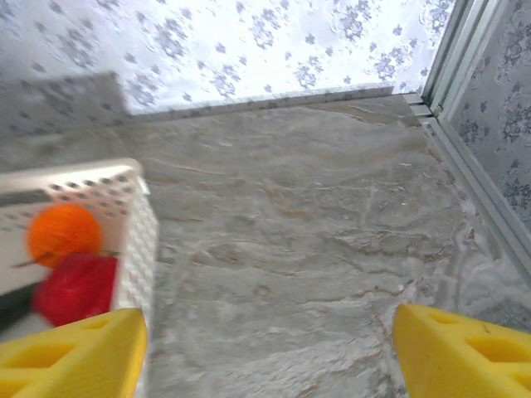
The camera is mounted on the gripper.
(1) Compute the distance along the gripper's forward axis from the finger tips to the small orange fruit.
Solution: 17 centimeters
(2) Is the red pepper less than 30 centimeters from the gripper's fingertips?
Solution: Yes
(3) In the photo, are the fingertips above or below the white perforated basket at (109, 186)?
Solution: Below
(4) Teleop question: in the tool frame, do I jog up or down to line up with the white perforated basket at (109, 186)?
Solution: Down
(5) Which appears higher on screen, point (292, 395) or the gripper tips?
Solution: The gripper tips
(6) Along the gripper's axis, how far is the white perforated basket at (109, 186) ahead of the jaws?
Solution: 21 centimeters
